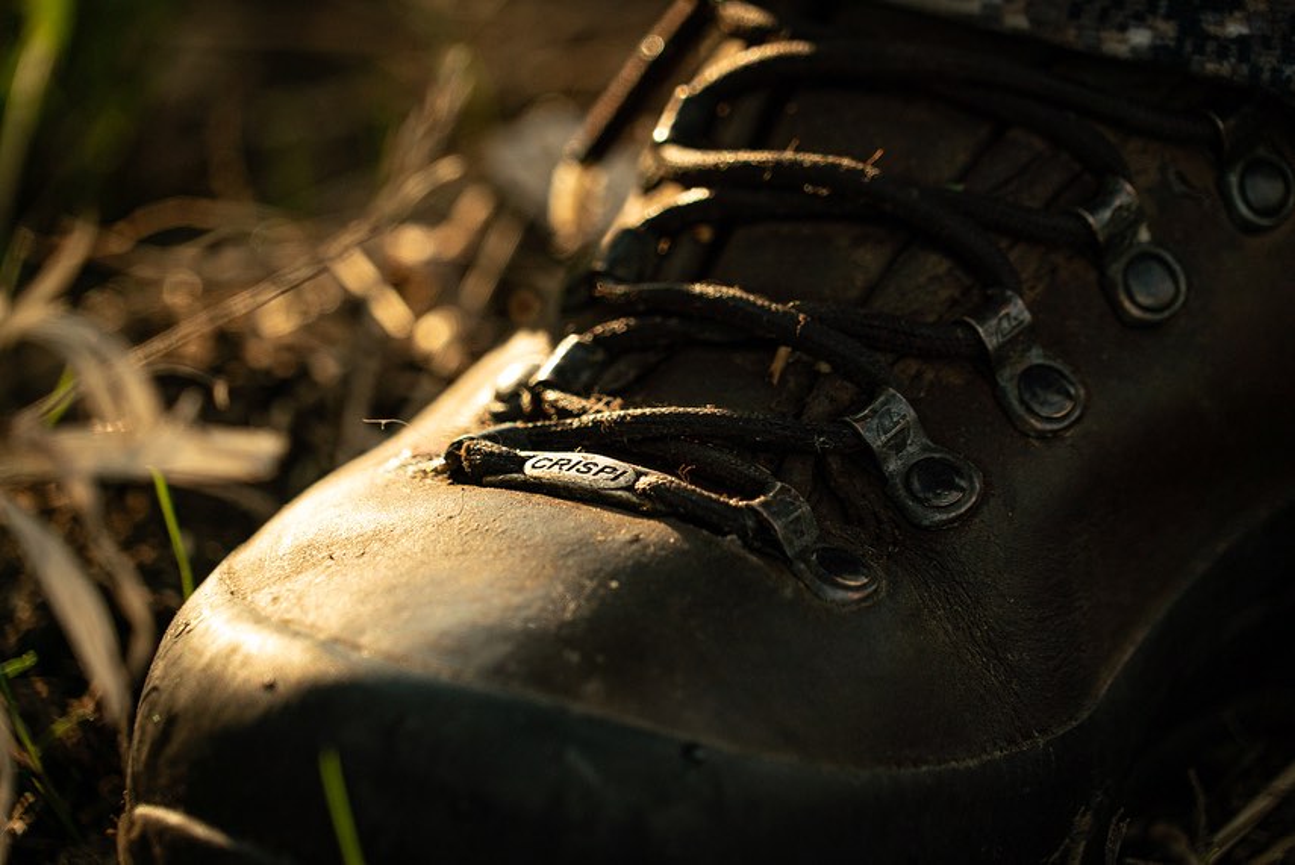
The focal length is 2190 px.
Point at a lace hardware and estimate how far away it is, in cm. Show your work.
Location: (1133, 258)
Endpoints: (1103, 184), (1160, 321)
Span in pixels = √((1160 - 1103)² + (321 - 184)²) = 148 px
Physical span ≈ 2.5 cm
Distance from the camera = focal length × physical span / span in pixels = 2190 × 2.5 / 148 = 37.0 cm
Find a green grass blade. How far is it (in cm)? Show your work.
Location: (174, 532)
Endpoints: (155, 468), (191, 594)
Span in pixels = √((191 - 155)² + (594 - 468)²) = 131 px
Physical span ≈ 2.3 cm
Distance from the camera = focal length × physical span / span in pixels = 2190 × 2.3 / 131 = 38.5 cm
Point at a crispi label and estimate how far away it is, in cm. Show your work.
Location: (580, 470)
Endpoints: (523, 465), (636, 476)
Span in pixels = √((636 - 523)² + (476 - 465)²) = 114 px
Physical span ≈ 1.8 cm
Distance from the camera = focal length × physical span / span in pixels = 2190 × 1.8 / 114 = 34.6 cm
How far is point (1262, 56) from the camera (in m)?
0.37
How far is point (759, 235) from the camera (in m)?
0.38
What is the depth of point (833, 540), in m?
0.34
